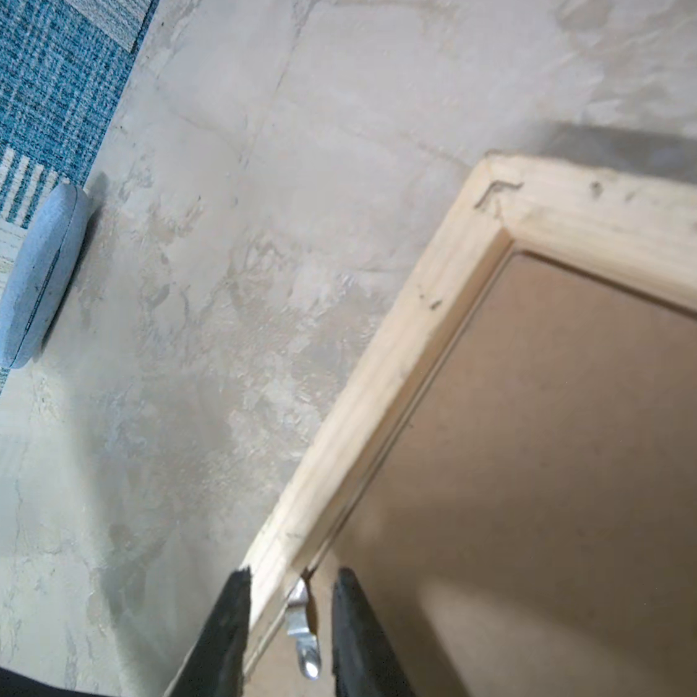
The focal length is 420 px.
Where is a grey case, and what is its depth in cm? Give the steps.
Pixel: (38, 276)
Edges: (3, 368), (77, 185)
Size in the image = √((77 - 3)² + (368 - 185)²) = 197 px
True size ≈ 16.3 cm
Distance from the camera = focal length · true size / size in the image = 420 · 16.3 / 197 = 34.8 cm
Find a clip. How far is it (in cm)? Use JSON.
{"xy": [304, 635], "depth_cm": 11.6}
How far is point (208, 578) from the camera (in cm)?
16.0
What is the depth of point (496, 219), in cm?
10.2
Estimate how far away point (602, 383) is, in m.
0.086
